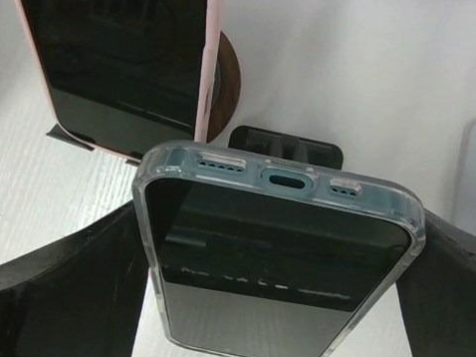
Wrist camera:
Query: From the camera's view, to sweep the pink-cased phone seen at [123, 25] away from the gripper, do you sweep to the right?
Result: no
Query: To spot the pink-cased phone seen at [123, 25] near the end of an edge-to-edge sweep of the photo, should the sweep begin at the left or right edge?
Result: right
